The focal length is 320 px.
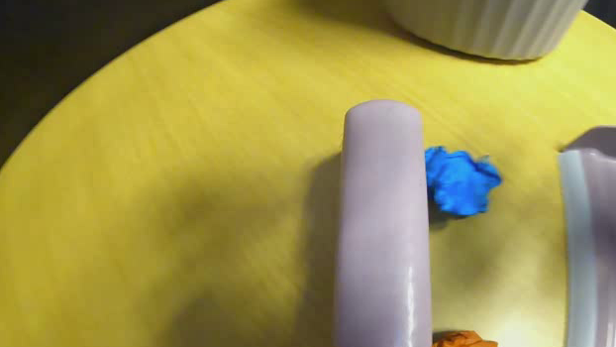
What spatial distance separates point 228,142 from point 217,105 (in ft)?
0.137

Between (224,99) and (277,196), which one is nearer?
(277,196)

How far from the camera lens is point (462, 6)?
17.5cm

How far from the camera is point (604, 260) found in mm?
110

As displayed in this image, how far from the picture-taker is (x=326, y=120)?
0.196 metres

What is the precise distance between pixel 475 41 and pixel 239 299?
0.823 ft

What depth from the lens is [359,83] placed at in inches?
8.30

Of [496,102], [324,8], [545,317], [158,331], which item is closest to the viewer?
[545,317]

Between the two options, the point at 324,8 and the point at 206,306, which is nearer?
the point at 206,306

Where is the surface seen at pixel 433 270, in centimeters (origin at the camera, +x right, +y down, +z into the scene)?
(5.9, 5.2, 13.6)

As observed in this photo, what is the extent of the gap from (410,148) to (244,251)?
101 mm

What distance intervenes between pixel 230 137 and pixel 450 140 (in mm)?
137

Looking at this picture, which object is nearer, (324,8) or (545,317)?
(545,317)

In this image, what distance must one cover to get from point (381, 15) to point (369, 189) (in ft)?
0.762

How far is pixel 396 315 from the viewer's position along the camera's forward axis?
0.092 meters

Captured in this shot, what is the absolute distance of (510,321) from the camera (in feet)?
0.369

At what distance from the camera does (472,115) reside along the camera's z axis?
18.3 cm

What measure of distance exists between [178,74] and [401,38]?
19.1cm

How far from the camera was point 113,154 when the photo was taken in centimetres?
21.7

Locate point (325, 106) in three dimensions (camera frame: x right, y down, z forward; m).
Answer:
(0.010, -0.049, 0.203)

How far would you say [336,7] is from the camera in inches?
11.03

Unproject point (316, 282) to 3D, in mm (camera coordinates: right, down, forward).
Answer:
(3, 59, 145)

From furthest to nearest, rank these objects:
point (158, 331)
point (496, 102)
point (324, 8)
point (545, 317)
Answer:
point (324, 8) → point (496, 102) → point (158, 331) → point (545, 317)
